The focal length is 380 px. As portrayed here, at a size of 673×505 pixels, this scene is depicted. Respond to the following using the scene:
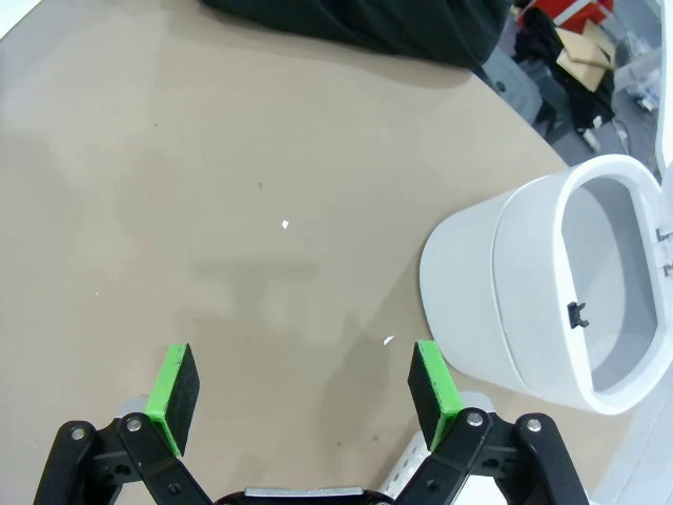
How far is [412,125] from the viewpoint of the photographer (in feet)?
0.92

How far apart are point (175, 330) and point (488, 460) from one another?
199mm

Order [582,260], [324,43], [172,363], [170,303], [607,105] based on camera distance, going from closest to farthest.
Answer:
1. [172,363]
2. [170,303]
3. [582,260]
4. [324,43]
5. [607,105]

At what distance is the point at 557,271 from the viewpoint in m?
0.14

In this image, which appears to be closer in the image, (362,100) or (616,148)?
(362,100)

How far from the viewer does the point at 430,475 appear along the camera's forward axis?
77 millimetres

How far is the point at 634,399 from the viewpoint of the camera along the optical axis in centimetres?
14.9

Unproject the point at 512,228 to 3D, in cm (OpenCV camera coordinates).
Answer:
(8.6, -1.6, 17.3)

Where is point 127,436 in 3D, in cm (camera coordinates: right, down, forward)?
(-5.5, 4.6, 8.3)

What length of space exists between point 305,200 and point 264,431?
158 millimetres

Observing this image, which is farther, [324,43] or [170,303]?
[324,43]

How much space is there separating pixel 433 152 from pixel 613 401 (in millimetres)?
216

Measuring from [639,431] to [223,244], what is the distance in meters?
0.51

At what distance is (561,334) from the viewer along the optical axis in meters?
0.14

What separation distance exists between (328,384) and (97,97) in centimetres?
26.6

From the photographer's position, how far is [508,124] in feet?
1.01

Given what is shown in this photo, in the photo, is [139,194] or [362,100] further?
[362,100]

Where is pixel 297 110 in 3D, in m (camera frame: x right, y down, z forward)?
(-0.029, -0.108, 0.259)

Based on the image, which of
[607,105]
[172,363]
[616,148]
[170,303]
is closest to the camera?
[172,363]

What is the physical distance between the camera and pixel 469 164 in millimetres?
290

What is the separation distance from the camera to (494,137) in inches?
11.83

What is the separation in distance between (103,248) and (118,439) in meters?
0.17

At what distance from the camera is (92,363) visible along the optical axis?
0.688 ft
